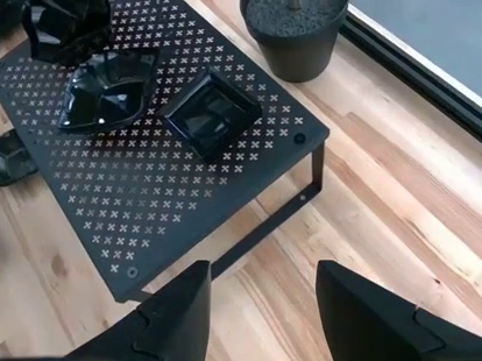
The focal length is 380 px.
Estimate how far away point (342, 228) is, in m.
0.411
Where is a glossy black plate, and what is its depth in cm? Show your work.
Pixel: (111, 87)
Edge pixels: (65, 90), (154, 90)
Size in pixels = 154 − 65 = 89 px
Actual size ≈ 7.8 cm
Depth = focal length × actual size / size in pixels = 380 × 7.8 / 89 = 33.3 cm
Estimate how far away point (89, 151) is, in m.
0.345
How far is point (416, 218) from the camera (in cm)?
39.7
